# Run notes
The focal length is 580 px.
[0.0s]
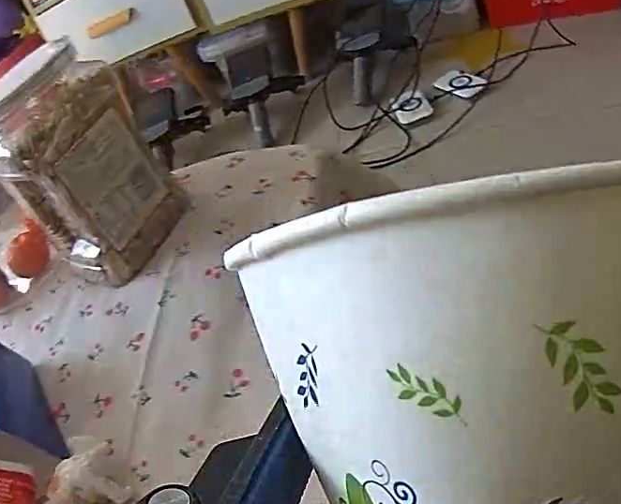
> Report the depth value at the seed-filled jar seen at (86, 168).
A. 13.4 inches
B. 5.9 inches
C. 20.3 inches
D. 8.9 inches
A
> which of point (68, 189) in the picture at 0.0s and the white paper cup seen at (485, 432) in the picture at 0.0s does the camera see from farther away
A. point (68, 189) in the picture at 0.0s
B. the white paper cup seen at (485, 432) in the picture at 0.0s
A
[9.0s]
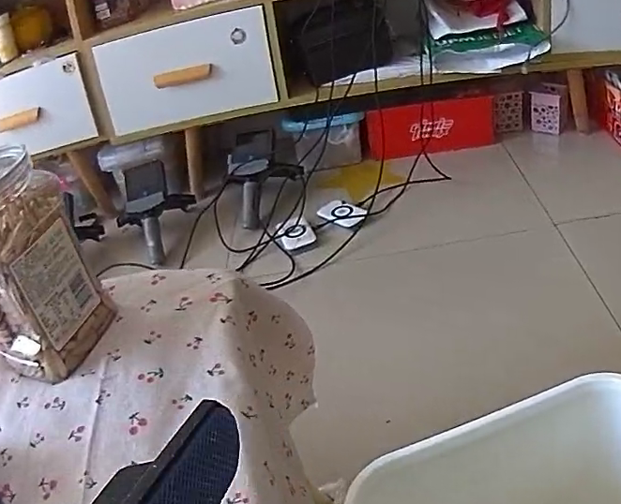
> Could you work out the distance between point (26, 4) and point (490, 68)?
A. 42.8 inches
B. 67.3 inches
A
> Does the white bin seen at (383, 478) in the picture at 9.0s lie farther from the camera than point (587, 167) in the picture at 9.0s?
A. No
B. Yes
A
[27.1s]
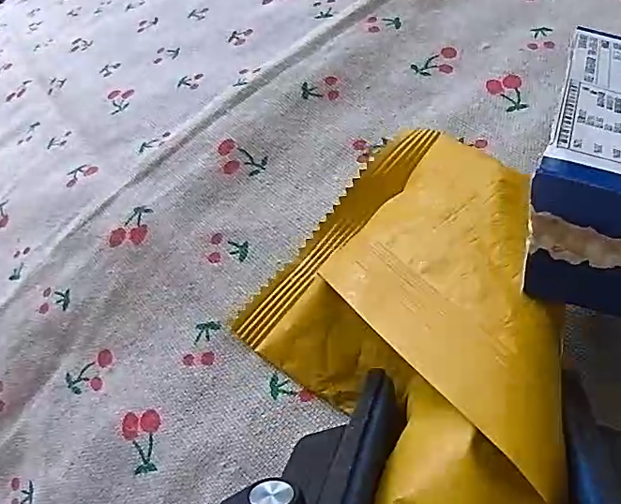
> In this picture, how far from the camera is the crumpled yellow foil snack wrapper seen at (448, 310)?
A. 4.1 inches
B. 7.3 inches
A
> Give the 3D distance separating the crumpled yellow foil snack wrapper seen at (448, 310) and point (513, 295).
0.5 inches
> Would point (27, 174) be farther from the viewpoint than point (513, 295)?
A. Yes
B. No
A
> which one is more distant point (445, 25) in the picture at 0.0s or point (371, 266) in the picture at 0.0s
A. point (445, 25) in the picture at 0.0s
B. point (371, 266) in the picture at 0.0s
A
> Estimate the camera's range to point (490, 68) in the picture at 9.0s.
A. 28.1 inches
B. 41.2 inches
B
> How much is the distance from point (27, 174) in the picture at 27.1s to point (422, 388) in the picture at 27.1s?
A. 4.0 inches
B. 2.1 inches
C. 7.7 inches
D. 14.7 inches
C
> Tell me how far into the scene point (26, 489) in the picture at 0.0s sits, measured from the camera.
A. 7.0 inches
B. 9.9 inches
B
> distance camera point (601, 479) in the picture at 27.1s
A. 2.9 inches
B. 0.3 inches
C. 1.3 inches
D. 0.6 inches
A
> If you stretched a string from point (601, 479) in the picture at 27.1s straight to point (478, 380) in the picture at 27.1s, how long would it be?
1.1 inches
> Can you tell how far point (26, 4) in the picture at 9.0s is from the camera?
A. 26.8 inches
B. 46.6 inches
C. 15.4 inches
B
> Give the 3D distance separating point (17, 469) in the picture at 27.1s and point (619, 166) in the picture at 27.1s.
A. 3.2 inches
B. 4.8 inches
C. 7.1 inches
C
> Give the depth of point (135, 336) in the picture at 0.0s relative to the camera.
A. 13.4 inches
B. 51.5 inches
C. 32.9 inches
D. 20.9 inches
A
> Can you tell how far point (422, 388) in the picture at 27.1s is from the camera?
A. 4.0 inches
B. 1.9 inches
A
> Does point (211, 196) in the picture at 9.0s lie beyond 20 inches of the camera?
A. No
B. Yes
B
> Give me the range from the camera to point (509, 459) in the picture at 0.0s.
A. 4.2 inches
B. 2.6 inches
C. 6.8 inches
B
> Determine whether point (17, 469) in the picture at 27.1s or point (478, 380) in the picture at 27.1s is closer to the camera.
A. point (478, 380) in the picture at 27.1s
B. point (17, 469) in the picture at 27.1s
A
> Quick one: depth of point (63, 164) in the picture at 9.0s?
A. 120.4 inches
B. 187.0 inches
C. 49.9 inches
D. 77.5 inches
C
